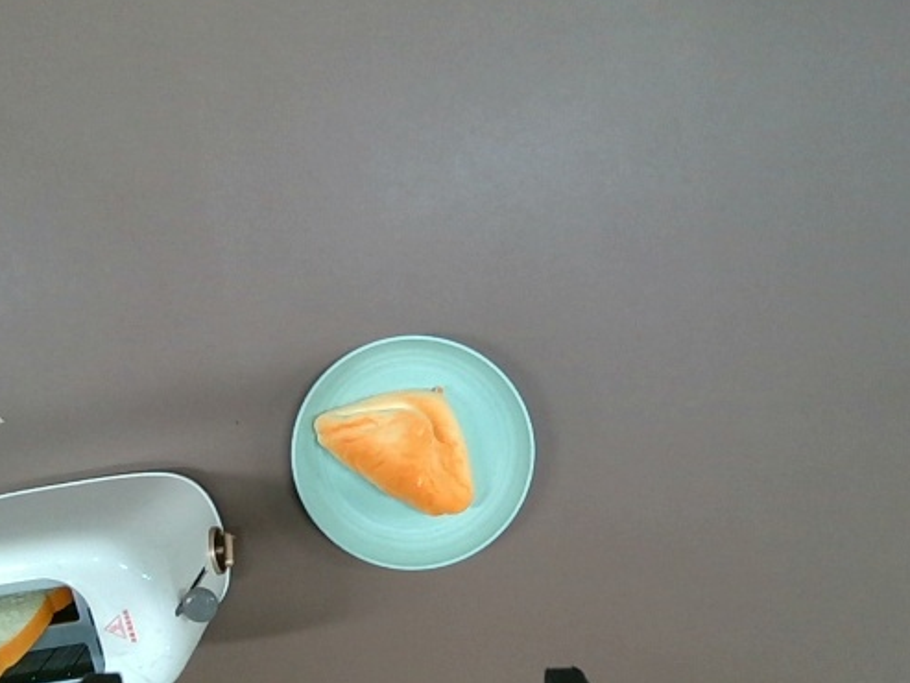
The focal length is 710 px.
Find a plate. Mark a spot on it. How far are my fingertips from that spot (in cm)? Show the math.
Where the fingertips would meet: at (341, 665), depth ≈ 15.5 cm
Plate: at (371, 525), depth ≈ 61.6 cm
Ahead = object depth − fingertip depth = 61.6 − 15.5 = 46.1 cm
Right of the fingertips ≈ -0.3 cm
Down from the fingertips ≈ 3.7 cm
Straight-line distance = √(ahead² + right² + down²) = √(46.1² + (-0.3)² + 3.7²) = 46.2 cm
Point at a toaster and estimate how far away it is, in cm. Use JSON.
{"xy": [139, 547], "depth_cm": 47.8}
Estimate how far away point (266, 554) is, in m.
0.631
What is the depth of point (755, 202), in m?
0.566
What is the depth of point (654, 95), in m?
0.549
